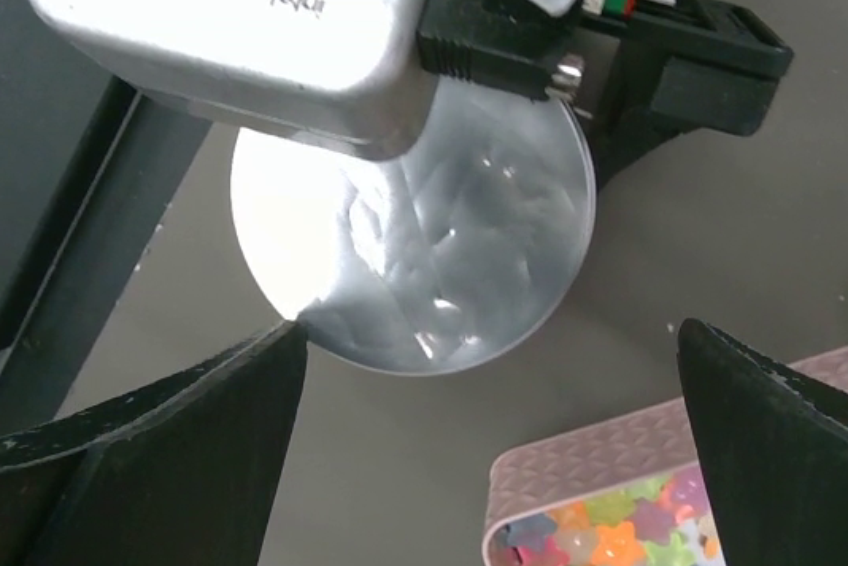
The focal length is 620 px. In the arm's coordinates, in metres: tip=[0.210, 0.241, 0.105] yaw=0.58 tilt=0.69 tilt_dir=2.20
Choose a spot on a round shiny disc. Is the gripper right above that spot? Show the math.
Round shiny disc: at (420, 261)
Where the gripper would land: (490, 339)
Offset right in the picture: about -0.018 m
Offset up in the picture: about 0.019 m
Picture right, in the arm's axes = (cos(yaw), sin(yaw)) = (cos(0.58), sin(0.58)) = (0.836, 0.548)
Picture up, in the arm's axes = (-sin(yaw), cos(yaw)) = (-0.548, 0.836)
Move = offset right * picture right + offset up * picture up = -0.018 * (0.836, 0.548) + 0.019 * (-0.548, 0.836) = (-0.025, 0.006) m
New position = tip + move = (0.210, 0.241) + (-0.025, 0.006) = (0.185, 0.247) m
Distance to move = sqrt((-0.025)^2 + 0.006^2) = 0.026 m
Lined up (within 0.02 m)? 0.026 >= 0.02, so no
